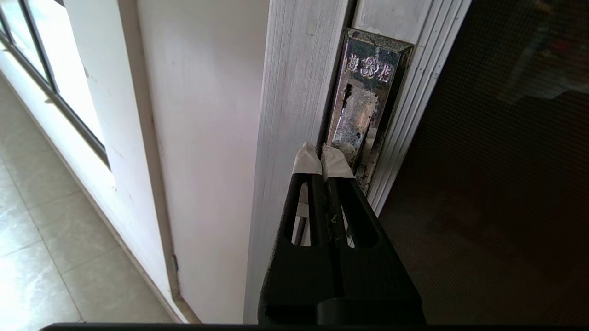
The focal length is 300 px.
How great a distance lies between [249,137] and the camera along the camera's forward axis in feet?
1.533

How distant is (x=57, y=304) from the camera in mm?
1396

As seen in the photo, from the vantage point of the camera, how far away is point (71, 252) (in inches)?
63.37

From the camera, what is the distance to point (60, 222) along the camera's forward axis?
1750 millimetres

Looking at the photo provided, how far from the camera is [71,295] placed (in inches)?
56.34

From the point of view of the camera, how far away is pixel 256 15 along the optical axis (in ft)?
1.181

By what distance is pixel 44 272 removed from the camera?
1510mm

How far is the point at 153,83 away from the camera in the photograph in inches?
24.09
